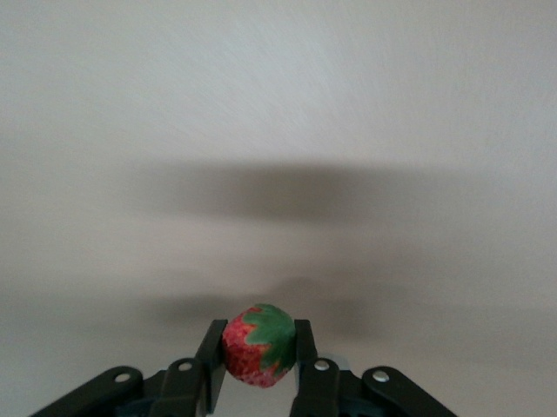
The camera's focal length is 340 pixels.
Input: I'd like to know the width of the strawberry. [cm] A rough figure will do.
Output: approximately 3 cm
